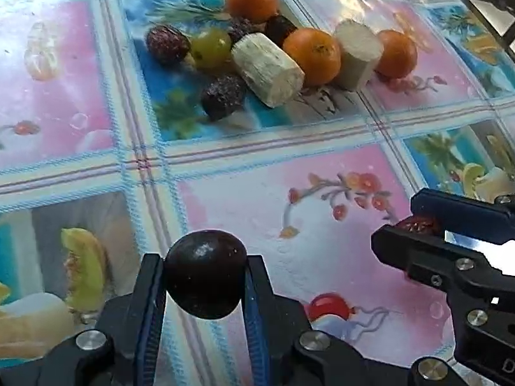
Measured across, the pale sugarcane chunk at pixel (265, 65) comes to 3 cm.
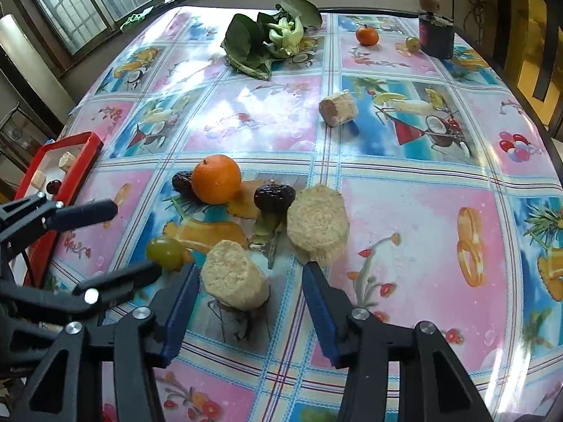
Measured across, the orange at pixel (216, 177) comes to 3 cm.
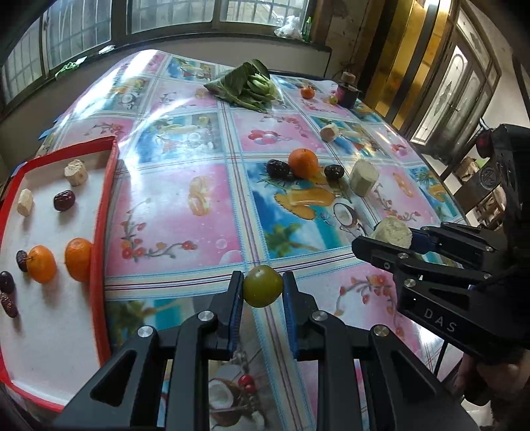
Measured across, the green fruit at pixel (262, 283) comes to 2 cm.
